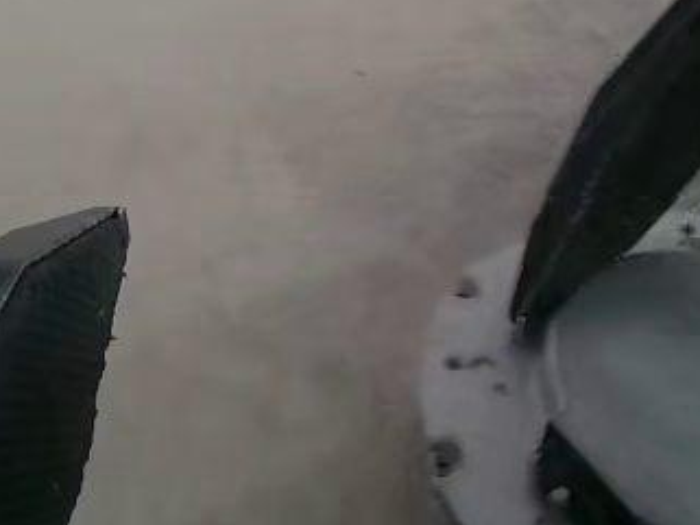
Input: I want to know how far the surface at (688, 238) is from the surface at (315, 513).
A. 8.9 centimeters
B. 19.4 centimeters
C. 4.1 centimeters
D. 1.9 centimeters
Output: A. 8.9 centimeters
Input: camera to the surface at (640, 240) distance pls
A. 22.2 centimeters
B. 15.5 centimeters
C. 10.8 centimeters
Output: B. 15.5 centimeters
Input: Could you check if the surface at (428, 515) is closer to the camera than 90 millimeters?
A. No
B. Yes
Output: A. No
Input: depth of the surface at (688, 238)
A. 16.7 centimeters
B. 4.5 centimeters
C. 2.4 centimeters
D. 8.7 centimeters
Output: A. 16.7 centimeters
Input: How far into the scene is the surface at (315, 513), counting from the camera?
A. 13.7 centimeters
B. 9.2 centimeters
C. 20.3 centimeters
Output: A. 13.7 centimeters
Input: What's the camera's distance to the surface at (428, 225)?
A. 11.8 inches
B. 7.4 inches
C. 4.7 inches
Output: B. 7.4 inches
